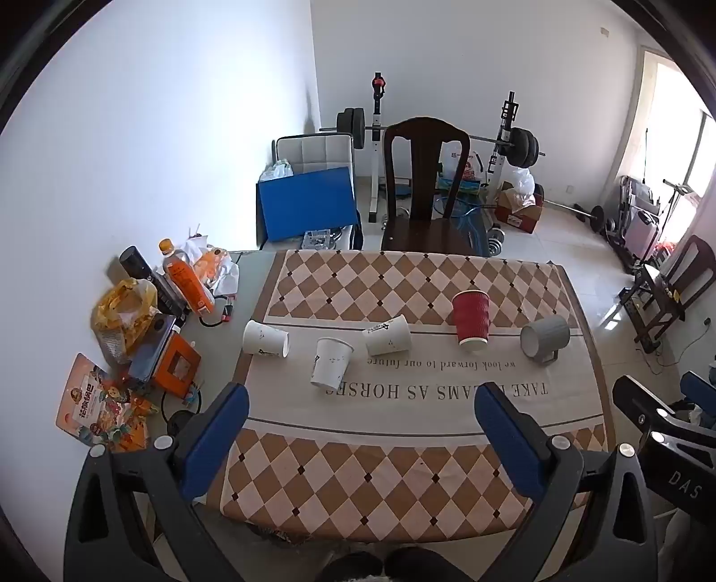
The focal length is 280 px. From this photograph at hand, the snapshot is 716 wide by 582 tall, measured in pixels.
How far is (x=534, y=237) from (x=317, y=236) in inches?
73.38

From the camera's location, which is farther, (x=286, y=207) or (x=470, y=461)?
(x=286, y=207)

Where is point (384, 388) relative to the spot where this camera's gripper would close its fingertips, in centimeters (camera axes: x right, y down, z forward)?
(4.9, 13.5, 40.4)

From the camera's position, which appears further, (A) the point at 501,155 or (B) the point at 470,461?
(A) the point at 501,155

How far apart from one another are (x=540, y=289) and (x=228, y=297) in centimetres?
88.6

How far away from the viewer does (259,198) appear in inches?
46.45

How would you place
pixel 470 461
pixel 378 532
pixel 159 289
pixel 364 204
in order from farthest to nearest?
pixel 364 204
pixel 159 289
pixel 470 461
pixel 378 532

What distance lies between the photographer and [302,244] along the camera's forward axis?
1.224 metres

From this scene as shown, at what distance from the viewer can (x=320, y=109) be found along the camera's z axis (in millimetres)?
1918

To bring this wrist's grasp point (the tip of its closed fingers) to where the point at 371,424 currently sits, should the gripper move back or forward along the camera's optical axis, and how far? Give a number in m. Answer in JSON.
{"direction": "forward", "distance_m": 0.360}

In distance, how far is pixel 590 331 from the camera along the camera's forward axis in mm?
579

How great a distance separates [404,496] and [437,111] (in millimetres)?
2428

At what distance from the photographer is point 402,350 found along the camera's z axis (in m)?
0.585

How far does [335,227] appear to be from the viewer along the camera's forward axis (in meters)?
1.302

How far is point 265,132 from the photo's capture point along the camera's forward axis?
1.107 meters

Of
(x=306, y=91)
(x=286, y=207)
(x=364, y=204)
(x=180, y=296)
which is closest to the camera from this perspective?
(x=180, y=296)

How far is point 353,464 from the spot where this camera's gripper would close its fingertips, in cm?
40.4

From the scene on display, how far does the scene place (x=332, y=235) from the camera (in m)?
1.278

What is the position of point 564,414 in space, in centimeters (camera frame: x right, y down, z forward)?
(46.4, 25.1, 45.7)

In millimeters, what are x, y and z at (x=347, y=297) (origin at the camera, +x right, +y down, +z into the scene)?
(-32, -15, 678)

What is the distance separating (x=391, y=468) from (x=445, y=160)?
2.162m

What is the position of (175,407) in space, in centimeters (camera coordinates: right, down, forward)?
(-42.7, 24.0, 49.9)

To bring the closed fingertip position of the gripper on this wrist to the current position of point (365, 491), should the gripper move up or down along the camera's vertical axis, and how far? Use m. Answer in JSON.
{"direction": "down", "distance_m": 0.300}

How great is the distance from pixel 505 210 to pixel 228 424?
2451 millimetres

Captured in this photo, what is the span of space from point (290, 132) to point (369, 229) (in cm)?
93.3

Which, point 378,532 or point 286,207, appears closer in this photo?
point 378,532

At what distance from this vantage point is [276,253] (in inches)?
30.99
